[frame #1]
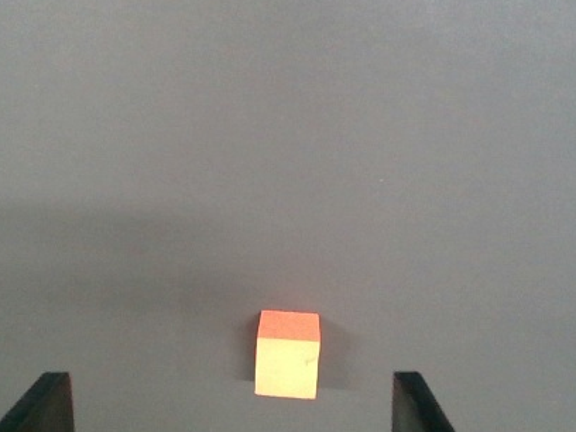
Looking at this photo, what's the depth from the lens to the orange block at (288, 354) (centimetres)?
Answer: 52.7 centimetres
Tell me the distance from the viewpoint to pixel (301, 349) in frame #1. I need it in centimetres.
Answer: 52.6 centimetres
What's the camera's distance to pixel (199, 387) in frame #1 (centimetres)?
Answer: 60.4 centimetres
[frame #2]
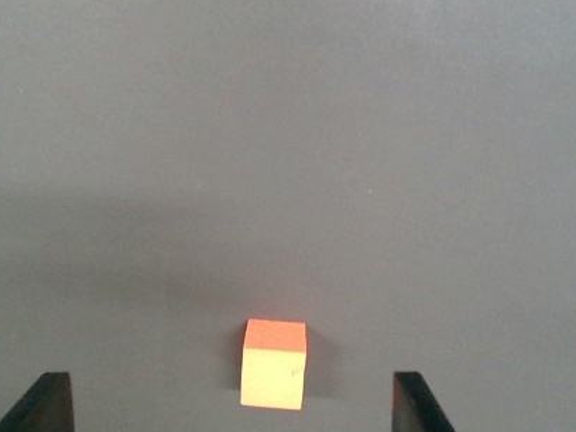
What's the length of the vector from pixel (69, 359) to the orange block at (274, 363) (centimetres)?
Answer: 23.5 centimetres
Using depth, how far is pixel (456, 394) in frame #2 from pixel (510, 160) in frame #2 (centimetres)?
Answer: 25.5 centimetres
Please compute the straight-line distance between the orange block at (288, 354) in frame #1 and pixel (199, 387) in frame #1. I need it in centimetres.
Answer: 13.7 centimetres
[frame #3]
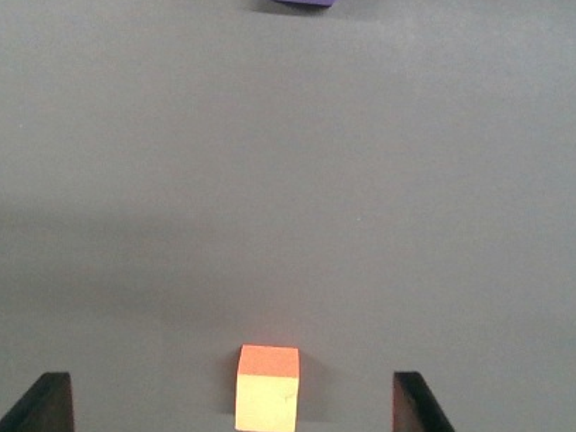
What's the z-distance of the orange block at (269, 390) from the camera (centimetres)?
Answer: 53.7 centimetres
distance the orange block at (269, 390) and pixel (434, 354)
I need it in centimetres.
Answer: 18.3 centimetres
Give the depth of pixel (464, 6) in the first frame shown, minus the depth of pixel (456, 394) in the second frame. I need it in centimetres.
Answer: -9.8 centimetres
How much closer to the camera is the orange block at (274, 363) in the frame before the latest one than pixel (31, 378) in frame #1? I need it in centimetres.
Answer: 8.1 centimetres
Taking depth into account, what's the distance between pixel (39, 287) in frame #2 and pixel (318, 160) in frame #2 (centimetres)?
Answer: 32.3 centimetres
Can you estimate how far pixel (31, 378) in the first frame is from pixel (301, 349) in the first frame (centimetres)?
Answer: 31.7 centimetres
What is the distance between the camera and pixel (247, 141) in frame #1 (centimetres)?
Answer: 53.4 centimetres
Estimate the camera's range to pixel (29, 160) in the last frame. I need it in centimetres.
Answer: 54.2 centimetres
